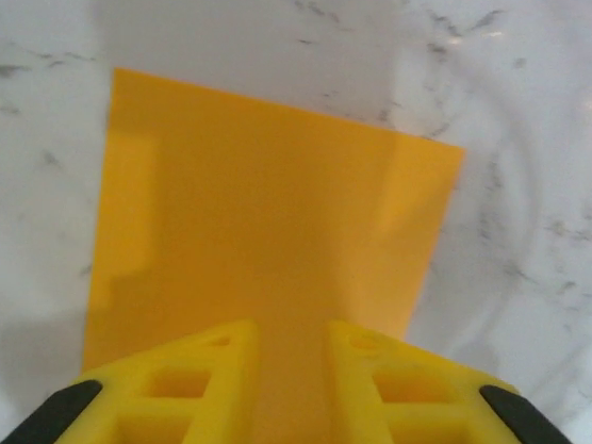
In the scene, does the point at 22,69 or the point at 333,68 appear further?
the point at 333,68

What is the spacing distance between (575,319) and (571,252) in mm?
53

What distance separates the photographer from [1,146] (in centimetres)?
6.9

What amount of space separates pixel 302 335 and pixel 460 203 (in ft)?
0.227

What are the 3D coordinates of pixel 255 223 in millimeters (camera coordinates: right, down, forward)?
(-10, 0, 101)

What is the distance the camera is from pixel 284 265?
110 millimetres

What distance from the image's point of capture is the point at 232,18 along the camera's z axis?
0.271 ft

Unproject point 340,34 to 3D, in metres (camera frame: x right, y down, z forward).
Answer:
(0.010, -0.044, 0.097)

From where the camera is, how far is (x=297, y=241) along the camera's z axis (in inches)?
4.32

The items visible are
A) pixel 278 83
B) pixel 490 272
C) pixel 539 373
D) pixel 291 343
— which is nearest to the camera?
pixel 278 83

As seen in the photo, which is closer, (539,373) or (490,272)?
(490,272)

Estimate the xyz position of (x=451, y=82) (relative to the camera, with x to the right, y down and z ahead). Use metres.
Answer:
(0.046, -0.041, 0.121)

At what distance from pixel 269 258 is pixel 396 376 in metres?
0.046

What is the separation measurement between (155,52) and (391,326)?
4.32 inches

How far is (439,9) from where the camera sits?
0.110 m

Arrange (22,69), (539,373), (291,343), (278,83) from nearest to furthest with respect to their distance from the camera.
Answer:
(22,69)
(278,83)
(291,343)
(539,373)

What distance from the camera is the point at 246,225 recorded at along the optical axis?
0.329ft

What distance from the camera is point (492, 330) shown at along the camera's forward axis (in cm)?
18.3

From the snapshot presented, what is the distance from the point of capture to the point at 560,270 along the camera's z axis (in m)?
0.200

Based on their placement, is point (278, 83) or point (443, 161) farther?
point (443, 161)

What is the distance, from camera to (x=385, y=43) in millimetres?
105

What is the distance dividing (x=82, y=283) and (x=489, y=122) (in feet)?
0.417

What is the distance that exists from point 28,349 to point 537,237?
0.604ft
